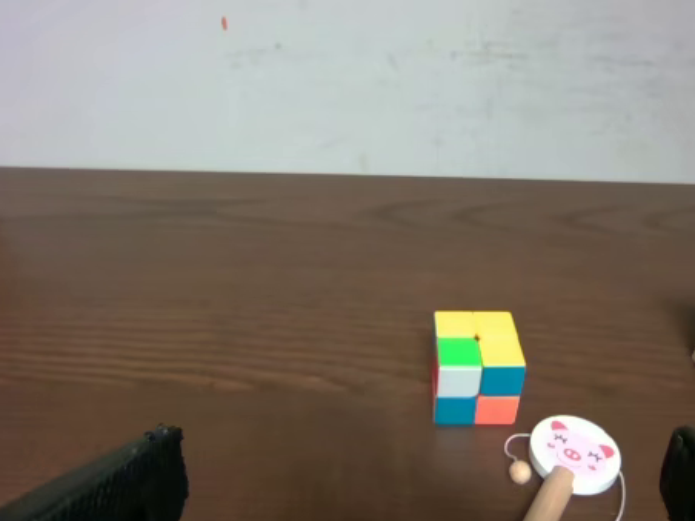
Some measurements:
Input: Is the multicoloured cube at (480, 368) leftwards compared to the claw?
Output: no
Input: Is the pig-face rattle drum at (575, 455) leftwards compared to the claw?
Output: no
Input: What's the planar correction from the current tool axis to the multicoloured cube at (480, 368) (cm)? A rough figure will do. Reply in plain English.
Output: The sideways and vertical offset from the gripper's axis to the multicoloured cube at (480, 368) is 3 centimeters right and 10 centimeters down.
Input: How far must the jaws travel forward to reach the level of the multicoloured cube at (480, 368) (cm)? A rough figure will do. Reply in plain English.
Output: The forward distance from the fingertips along the gripper's pointing direction to the multicoloured cube at (480, 368) is 16 centimeters.
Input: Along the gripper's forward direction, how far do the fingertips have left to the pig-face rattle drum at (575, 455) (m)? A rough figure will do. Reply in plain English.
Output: The approach-axis offset between the TCP and the pig-face rattle drum at (575, 455) is 0.13 meters.
